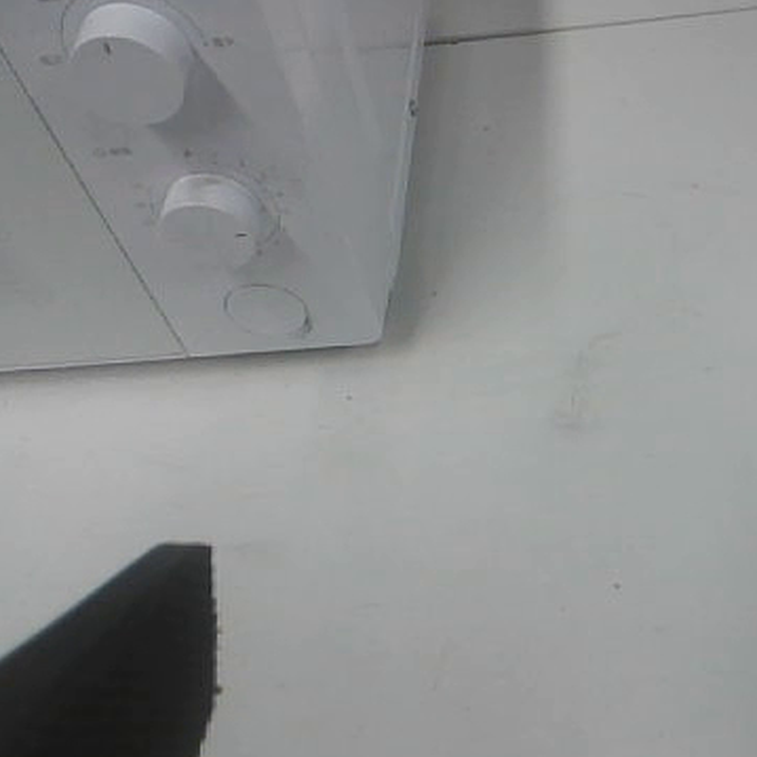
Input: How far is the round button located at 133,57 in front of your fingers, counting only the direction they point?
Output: Approximately 10.0 in
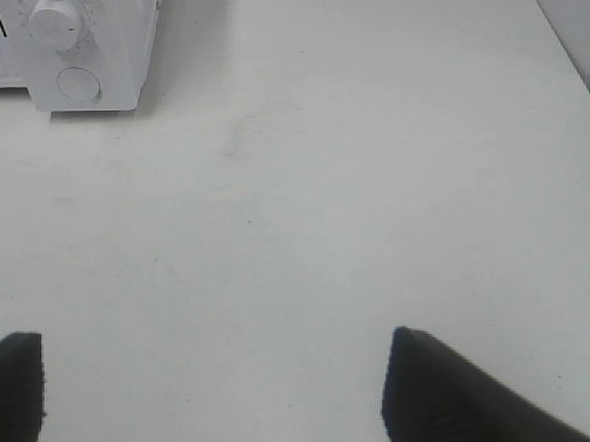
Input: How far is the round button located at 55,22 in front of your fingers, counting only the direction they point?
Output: Approximately 14.5 in
